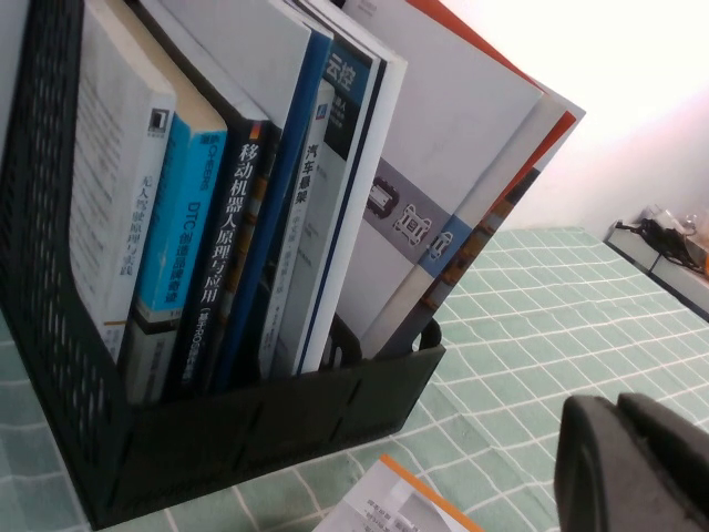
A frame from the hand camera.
Find the black book holder. Give the pixel, then the depth in metres.
(255, 431), 0.425 m

Figure out whether pixel (111, 24) or pixel (537, 96) is nearer the camera. Use a full sentence.
Of the two, pixel (537, 96) and pixel (111, 24), the one nearest the camera is pixel (111, 24).

Camera-to-pixel (425, 275) range? Answer in metres. Use a full sentence.
The range from the camera to pixel (425, 275) is 0.490 m.

